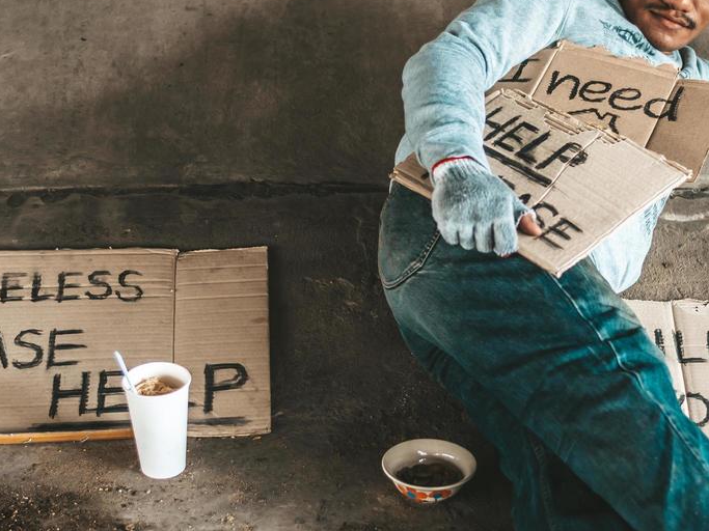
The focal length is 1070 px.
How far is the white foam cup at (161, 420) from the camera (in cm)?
192.9
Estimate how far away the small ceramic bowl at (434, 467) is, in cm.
204.9
